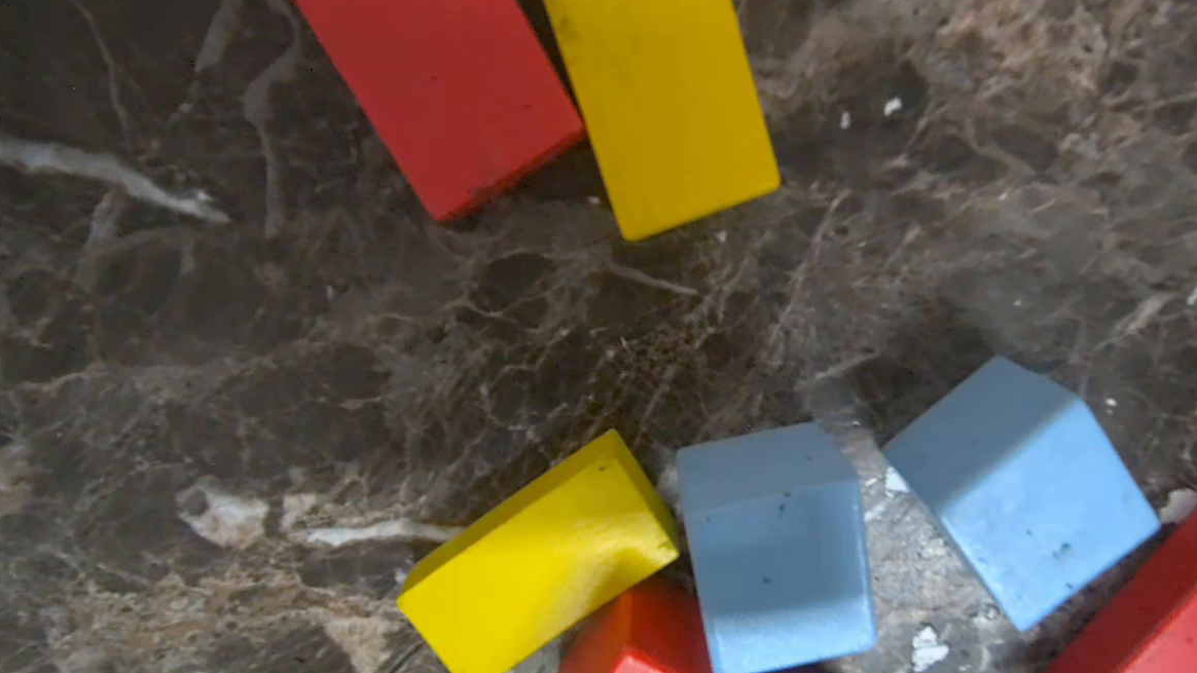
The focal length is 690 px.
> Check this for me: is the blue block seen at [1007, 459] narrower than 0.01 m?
Nope.
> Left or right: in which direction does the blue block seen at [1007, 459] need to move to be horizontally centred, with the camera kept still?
Left.
